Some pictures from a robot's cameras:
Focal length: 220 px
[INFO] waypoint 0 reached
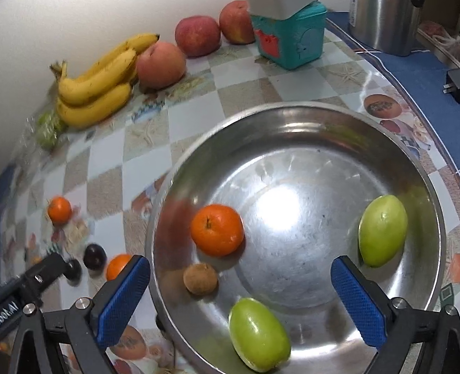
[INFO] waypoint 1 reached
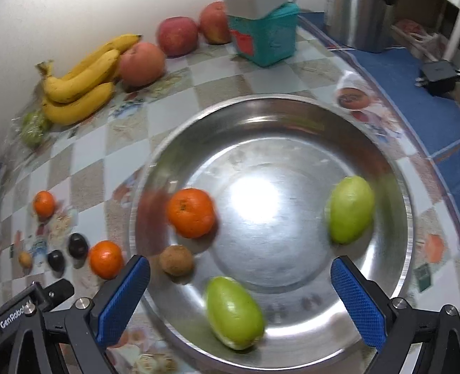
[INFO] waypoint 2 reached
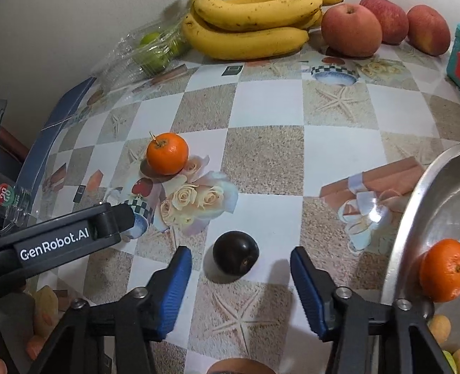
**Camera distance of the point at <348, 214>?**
5.1 inches.

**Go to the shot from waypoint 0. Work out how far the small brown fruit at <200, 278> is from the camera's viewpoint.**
5.7 inches.

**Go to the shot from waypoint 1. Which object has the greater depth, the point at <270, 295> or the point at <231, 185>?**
The point at <231, 185>.

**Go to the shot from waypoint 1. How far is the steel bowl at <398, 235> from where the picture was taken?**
5.2 inches.

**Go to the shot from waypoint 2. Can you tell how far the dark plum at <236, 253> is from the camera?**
4.8 inches.

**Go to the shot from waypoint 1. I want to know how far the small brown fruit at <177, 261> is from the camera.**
6.1 inches.

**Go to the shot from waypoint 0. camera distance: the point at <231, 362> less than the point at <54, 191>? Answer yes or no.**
Yes.

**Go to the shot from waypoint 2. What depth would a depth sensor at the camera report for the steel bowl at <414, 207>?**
3.5 inches.

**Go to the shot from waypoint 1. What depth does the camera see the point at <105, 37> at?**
11.7 inches.

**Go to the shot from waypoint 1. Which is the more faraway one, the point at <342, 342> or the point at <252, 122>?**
The point at <252, 122>.

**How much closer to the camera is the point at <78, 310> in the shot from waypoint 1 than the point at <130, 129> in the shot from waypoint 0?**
8.2 inches.

